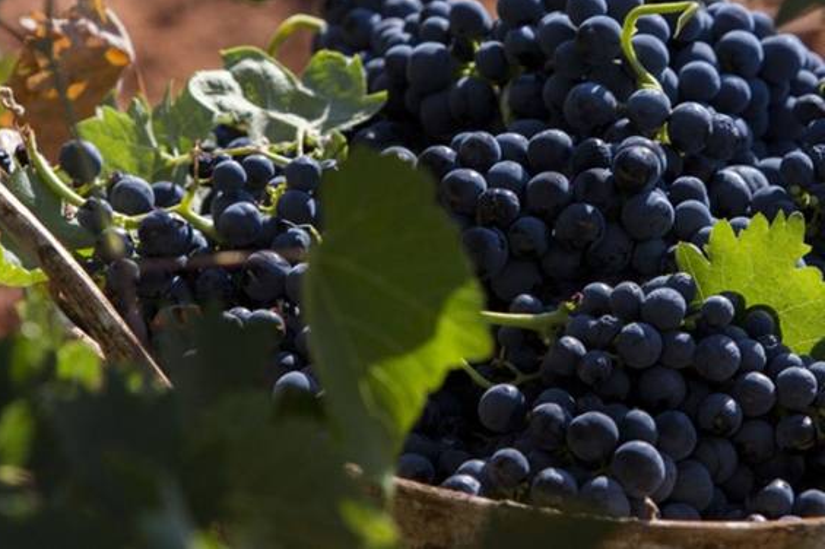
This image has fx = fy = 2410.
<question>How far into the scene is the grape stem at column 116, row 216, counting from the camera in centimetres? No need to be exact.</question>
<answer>Approx. 73 cm.</answer>
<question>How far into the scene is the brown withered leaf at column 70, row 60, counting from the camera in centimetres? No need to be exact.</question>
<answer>Approx. 87 cm.</answer>
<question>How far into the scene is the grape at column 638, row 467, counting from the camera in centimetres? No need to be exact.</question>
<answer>Approx. 64 cm.</answer>
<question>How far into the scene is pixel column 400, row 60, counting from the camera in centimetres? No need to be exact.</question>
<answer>Approx. 79 cm.</answer>
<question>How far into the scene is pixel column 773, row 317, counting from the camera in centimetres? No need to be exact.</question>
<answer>Approx. 68 cm.</answer>
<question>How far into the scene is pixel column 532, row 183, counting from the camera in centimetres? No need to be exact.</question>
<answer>Approx. 70 cm.</answer>
